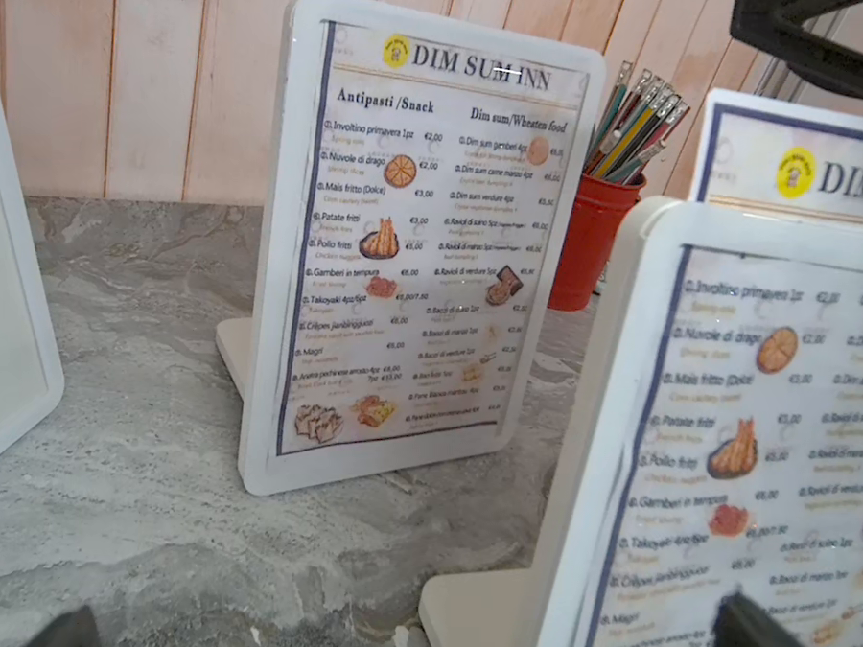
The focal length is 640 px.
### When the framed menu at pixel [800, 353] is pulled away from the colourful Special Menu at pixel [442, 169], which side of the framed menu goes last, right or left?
left

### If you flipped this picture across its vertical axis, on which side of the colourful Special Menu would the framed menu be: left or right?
left

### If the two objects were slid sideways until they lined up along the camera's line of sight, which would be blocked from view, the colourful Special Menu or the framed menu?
the colourful Special Menu

